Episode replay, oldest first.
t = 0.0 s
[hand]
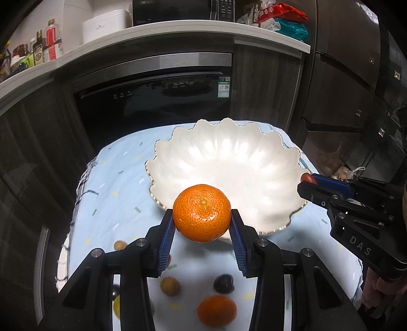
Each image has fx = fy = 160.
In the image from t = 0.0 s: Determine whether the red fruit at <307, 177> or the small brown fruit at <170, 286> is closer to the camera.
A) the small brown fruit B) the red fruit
B

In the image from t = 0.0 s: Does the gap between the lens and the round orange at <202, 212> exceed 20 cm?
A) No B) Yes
A

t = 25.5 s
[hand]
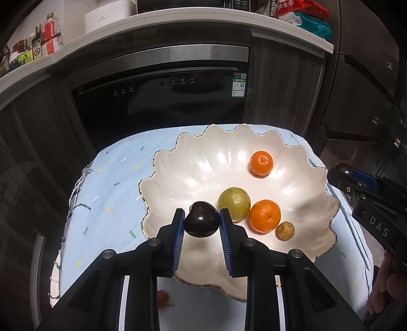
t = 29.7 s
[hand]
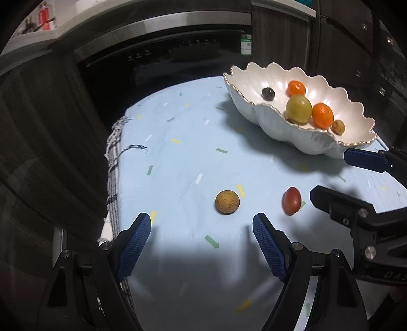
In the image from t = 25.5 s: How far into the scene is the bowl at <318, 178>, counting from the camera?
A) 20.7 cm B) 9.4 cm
A

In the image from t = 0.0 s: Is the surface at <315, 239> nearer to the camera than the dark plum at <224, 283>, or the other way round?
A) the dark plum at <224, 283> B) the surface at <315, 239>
A

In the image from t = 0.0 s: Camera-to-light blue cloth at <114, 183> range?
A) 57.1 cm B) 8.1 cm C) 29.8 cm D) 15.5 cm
C

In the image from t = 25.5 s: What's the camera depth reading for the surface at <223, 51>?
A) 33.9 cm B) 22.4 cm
A

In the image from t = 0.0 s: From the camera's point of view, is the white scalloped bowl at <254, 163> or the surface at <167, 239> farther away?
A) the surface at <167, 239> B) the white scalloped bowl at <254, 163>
B

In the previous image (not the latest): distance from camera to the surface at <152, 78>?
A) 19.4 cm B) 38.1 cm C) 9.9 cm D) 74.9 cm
B

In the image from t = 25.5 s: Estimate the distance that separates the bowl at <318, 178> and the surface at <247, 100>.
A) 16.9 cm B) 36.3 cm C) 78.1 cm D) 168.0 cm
B

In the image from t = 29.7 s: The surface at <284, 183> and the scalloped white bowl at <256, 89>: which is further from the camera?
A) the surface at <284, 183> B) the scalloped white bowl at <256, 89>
B

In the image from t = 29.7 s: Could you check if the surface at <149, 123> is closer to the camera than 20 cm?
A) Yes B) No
B

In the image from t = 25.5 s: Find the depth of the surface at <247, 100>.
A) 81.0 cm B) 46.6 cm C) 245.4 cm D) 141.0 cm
B

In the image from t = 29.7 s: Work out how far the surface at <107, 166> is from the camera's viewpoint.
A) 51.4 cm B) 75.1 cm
A

